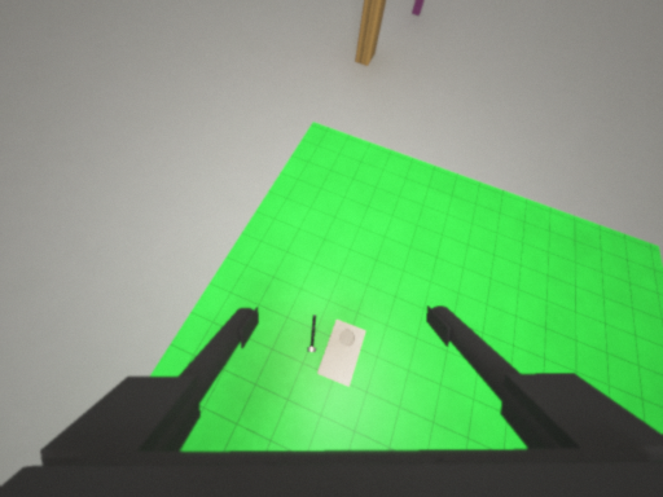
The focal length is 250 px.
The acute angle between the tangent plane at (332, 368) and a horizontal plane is 0 degrees.
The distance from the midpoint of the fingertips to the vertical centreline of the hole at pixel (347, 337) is 3cm.
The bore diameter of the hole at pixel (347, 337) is 2cm.
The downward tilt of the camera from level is 66 degrees.
